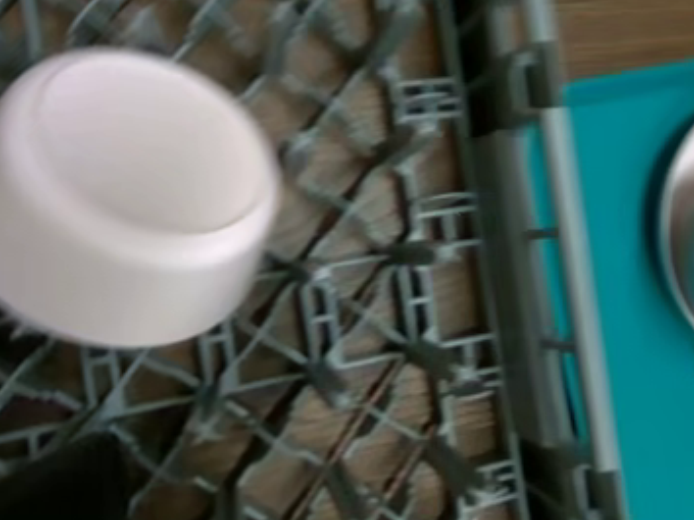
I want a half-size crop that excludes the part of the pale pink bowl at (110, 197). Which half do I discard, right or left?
Left.
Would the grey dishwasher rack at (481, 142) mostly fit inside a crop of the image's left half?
No.
